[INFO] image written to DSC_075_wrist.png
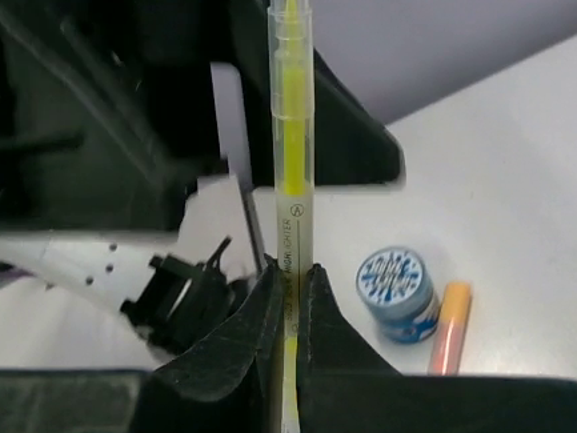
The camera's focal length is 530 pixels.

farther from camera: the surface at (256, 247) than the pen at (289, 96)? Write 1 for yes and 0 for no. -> 1
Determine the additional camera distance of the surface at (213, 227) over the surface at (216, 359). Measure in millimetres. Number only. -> 620
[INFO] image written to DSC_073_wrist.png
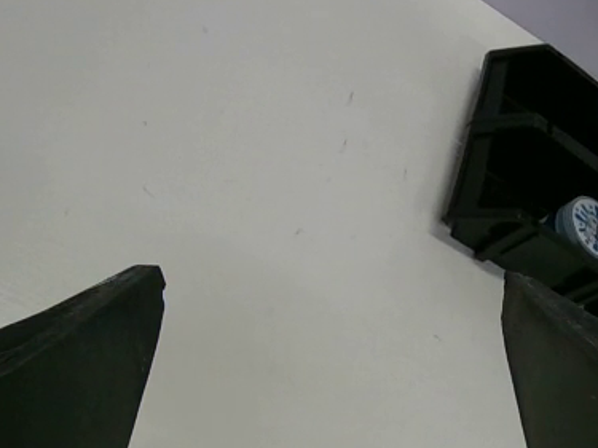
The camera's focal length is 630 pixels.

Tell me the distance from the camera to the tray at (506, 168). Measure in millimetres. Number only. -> 599
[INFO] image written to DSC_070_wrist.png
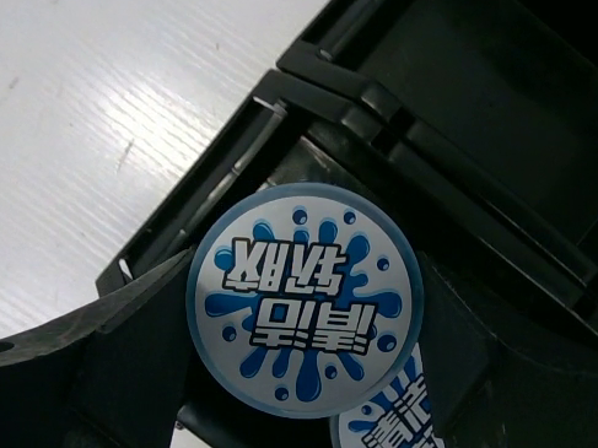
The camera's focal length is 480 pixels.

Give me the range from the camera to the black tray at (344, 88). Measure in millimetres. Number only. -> 166
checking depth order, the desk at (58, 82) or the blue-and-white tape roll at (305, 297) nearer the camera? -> blue-and-white tape roll
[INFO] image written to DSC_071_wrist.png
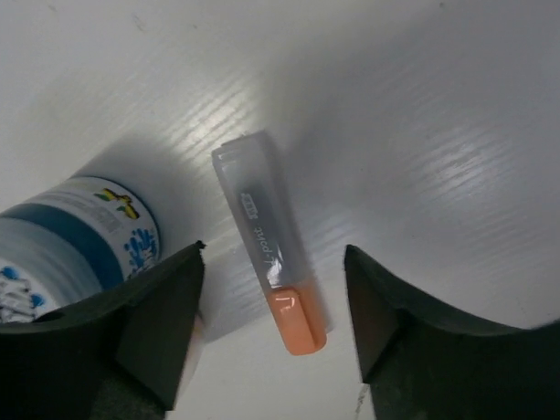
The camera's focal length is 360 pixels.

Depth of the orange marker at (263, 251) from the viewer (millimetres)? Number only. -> 175
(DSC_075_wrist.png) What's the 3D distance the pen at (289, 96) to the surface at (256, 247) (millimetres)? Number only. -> 543
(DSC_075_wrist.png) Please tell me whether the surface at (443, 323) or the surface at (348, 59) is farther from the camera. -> surface at (348, 59)
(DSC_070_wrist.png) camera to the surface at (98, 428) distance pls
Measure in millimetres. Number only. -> 83
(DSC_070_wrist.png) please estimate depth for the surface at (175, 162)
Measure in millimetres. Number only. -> 237
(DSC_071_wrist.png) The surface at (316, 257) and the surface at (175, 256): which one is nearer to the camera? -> surface at (175, 256)
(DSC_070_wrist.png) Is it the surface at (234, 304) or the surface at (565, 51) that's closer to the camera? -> surface at (234, 304)
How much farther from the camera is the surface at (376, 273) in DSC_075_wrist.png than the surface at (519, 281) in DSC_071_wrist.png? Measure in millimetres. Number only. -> 294
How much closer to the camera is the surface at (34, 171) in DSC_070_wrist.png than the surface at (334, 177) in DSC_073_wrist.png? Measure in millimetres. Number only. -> 294
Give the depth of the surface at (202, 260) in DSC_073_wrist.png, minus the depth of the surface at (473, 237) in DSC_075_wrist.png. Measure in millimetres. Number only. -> -78
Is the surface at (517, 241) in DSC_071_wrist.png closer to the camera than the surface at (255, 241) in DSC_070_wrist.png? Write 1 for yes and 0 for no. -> 0
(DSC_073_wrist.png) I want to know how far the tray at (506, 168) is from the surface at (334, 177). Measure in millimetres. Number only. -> 186
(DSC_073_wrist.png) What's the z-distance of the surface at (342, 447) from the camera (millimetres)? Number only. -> 432
